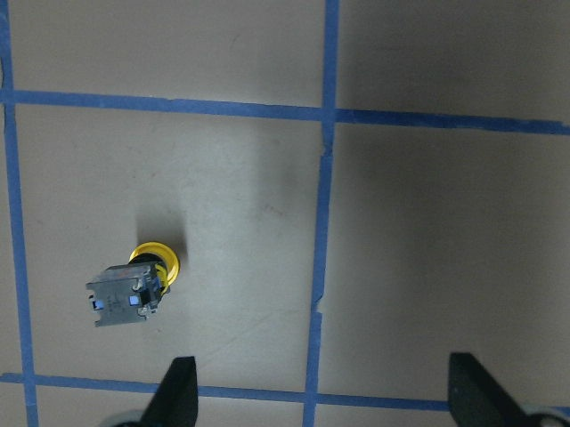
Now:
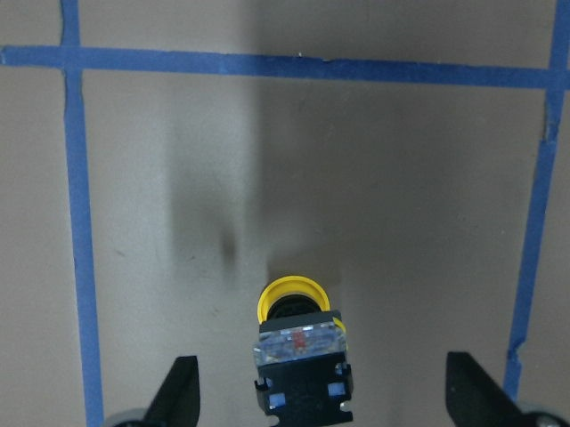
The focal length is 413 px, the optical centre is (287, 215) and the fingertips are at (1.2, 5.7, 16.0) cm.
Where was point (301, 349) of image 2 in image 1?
[117, 276]
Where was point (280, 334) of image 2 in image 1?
[116, 270]
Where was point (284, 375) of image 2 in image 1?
[102, 289]
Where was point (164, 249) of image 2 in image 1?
[69, 220]
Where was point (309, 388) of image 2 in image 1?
[117, 298]
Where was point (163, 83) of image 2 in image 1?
[64, 113]
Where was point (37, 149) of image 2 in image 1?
out of view
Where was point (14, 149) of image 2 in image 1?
out of view
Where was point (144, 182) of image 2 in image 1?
[55, 177]
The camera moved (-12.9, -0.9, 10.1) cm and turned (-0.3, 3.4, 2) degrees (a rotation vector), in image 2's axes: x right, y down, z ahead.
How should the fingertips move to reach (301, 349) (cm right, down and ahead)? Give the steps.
In image 1: (117, 276)
Lens distortion: small
Corrected for the turn = (117, 276) rotated by (0.3, -3.4, -2) degrees = (90, 282)
Shift in x = 90 − 301 = -211 px
Pixels from centre = 90 − 287 = -197 px
Depth = (focal length × move right − pixels from centre × move ahead) ÷ shift = (413 × (-12.9) − (-197) × 10.1) ÷ (-211) = (-5327.7 − (-1989.7)) ÷ (-211) = -3338 ÷ (-211) = 15.8 cm
Right of the camera = (x − centre x) × depth ÷ focal length = (301 − 287) × 15.8 ÷ 413 = 0.5 cm
Down from the camera = (y − centre y) × depth ÷ focal length = (349 − 215) × 15.8 ÷ 413 = 5.1 cm
Offset = (right, down, depth) − fingertips = (0.5, 5.1, 15.8) − (1.2, 5.7, 16.0) = (-0.7, -0.6, -0.2) cm
Between the fingers? yes
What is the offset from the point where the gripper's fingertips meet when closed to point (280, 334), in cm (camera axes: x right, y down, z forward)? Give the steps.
In image 1: (116, 270)
Lens distortion: small
Corrected for the turn = (116, 270) rotated by (0.3, -3.4, -2) degrees = (89, 276)
Shift in x = 89 − 280 = -191 px
Pixels from centre = 89 − 287 = -198 px
Depth = (focal length × move right − pixels from centre × move ahead) ÷ shift = (413 × (-12.9) − (-198) × 10.1) ÷ (-191) = (-5327.7 − (-1999.8)) ÷ (-191) = -3327.9 ÷ (-191) = 17.4 cm
Right of the camera = (x − centre x) × depth ÷ focal length = (280 − 287) × 17.4 ÷ 413 = -0.3 cm
Down from the camera = (y − centre y) × depth ÷ focal length = (334 − 215) × 17.4 ÷ 413 = 5.0 cm
Offset = (right, down, depth) − fingertips = (-0.3, 5.0, 17.4) − (1.2, 5.7, 16.0) = (-1.5, -0.7, 1.4) cm
Between the fingers? maybe
